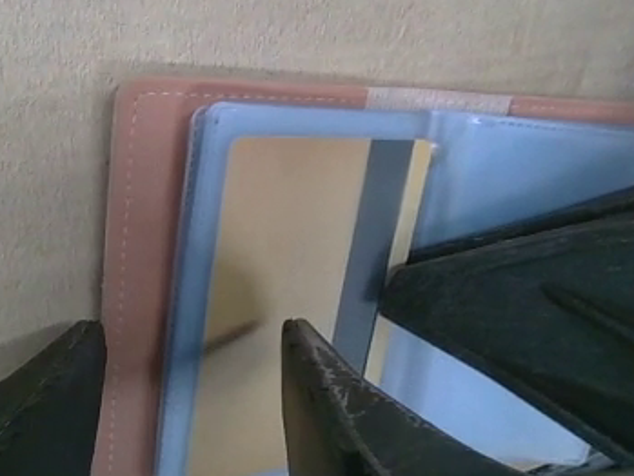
The vector from the surface at <402, 175> to the surface at <386, 29> has a length of 3.4 cm.
The camera's distance to the surface at <386, 29> comes out to 16.4 cm.
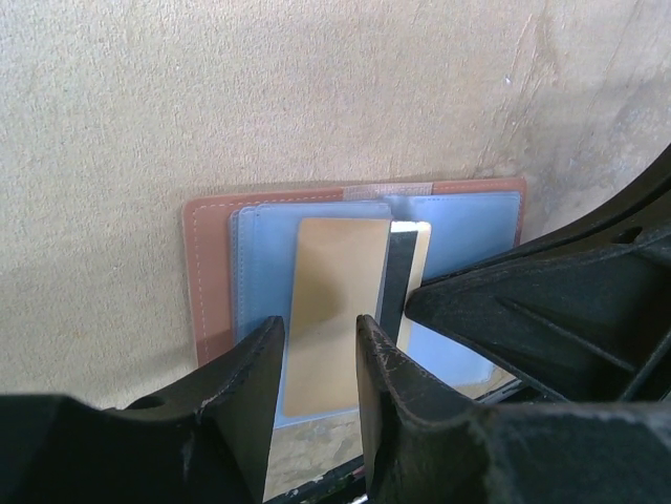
The vector from the surface at <547, 61> to the surface at <242, 240> has a length of 16.6 cm.
The camera's distance to the surface at <547, 61> comes out to 19.1 cm.
